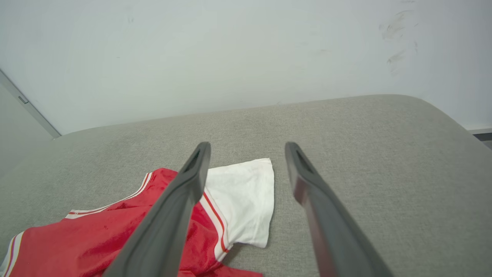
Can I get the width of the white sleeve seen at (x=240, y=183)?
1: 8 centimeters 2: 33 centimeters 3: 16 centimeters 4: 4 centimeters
1
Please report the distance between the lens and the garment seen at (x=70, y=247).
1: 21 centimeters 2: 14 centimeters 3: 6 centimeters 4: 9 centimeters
1
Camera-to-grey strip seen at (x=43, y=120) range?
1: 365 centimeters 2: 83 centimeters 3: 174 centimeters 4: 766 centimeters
2
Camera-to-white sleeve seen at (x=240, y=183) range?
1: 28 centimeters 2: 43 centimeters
1
